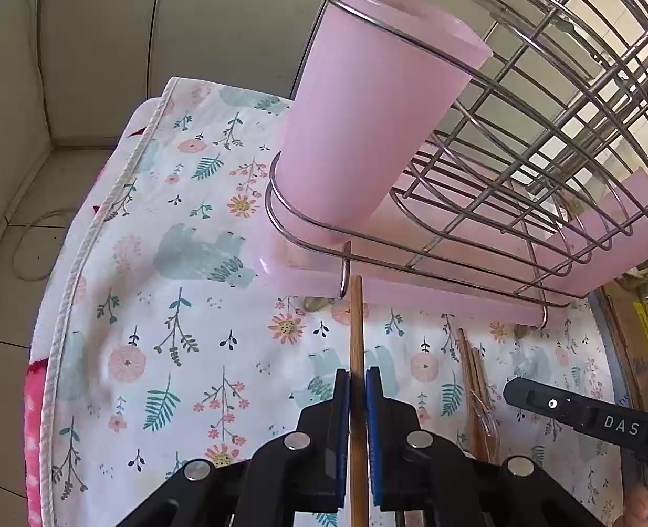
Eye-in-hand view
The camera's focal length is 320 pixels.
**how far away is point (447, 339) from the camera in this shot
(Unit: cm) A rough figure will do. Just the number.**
21

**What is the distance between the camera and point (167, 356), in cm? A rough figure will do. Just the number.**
16

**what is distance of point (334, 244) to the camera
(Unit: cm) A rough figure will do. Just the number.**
18

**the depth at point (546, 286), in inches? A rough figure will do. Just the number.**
8

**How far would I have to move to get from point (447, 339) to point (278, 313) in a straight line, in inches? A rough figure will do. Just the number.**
5

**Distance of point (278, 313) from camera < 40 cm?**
Yep.

